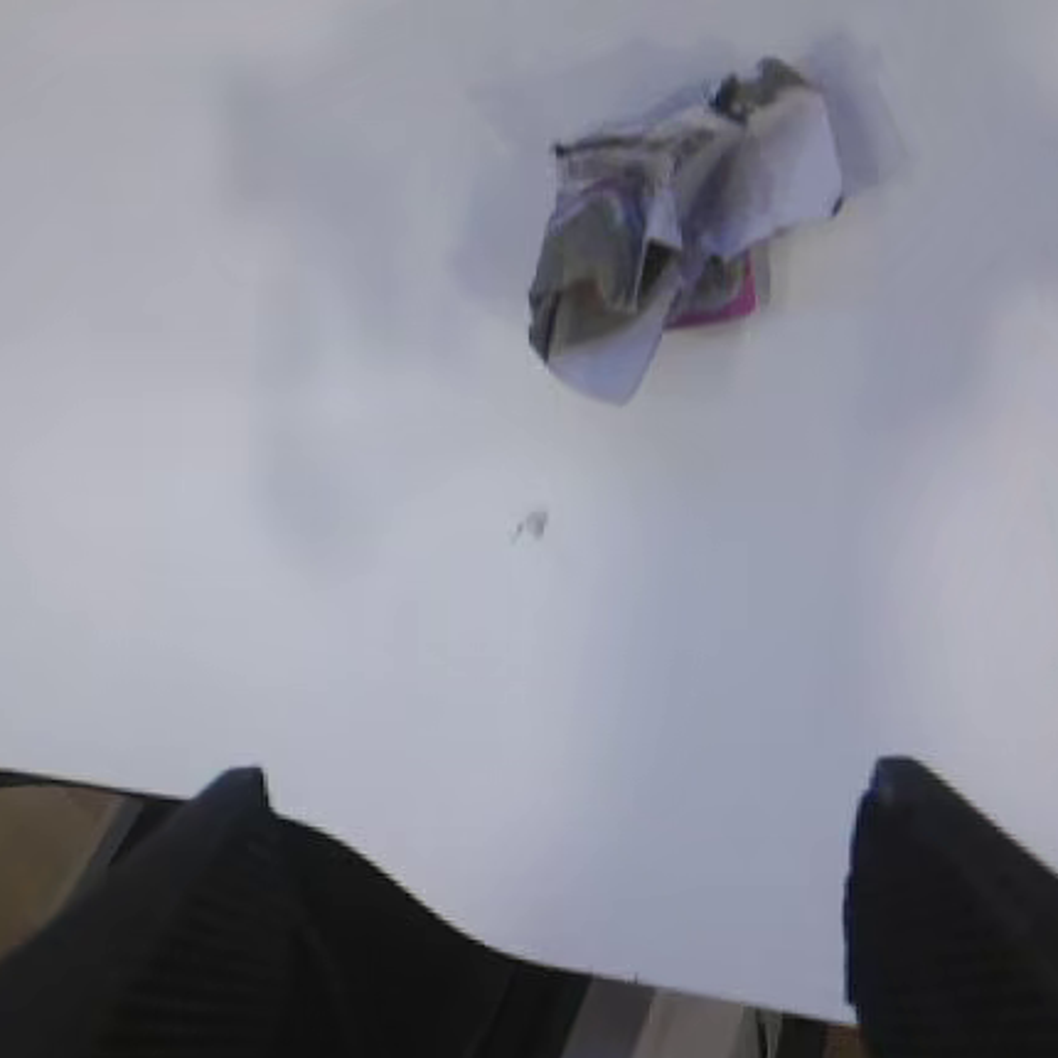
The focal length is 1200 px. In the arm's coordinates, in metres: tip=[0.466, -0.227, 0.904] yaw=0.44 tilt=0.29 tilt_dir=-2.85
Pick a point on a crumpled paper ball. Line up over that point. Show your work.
Crumpled paper ball: at (668, 220)
Going straight down, the gripper lands at: (718, 464)
Gap right in the picture ~ -0.007 m
Gap up in the picture ~ 0.046 m
Picture right, in the arm's axes = (cos(yaw), sin(yaw)) = (cos(0.44), sin(0.44)) = (0.905, 0.426)
Picture up, in the arm's axes = (-sin(yaw), cos(yaw)) = (-0.426, 0.905)
Move = gap right * picture right + gap up * picture up = -0.007 * (0.905, 0.426) + 0.046 * (-0.426, 0.905) = (-0.026, 0.039) m
Goal = tip + move = (0.466, -0.227) + (-0.026, 0.039) = (0.440, -0.188) m
Distance to move = sqrt((-0.026)**2 + 0.039**2) = 0.047 m
Lined up before the move (within 0.02 m)? 0.047 >= 0.02, so no
